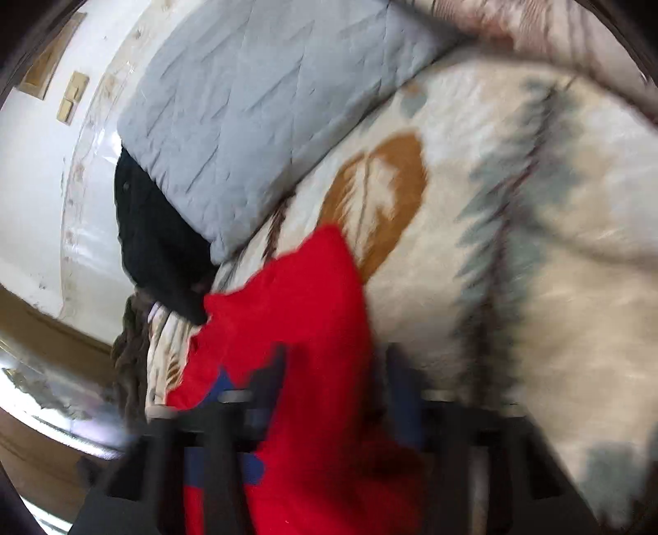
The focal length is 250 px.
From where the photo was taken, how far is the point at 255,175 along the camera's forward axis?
0.260 m

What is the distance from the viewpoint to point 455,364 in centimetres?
9.8

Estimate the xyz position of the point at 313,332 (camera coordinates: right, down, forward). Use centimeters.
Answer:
(-1.1, 2.9, 14.3)

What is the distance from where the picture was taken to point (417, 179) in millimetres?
153

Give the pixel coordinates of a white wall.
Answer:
(33, 173)

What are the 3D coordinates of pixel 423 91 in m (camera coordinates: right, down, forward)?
(0.088, -0.186, 0.185)

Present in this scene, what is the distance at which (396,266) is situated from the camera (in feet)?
0.476

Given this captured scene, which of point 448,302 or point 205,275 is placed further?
point 205,275

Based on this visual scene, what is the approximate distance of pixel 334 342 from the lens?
5.15 inches

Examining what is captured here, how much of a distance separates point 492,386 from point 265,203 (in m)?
0.285

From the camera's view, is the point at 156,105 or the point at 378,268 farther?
the point at 156,105

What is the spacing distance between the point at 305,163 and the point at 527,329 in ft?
0.871

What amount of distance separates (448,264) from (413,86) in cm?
21.5

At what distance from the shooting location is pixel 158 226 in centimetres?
31.1

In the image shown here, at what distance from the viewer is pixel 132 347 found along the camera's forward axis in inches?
22.08

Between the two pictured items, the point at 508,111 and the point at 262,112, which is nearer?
the point at 508,111

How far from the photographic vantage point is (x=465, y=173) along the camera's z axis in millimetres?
124

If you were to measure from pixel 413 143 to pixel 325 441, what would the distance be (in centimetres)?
20.0
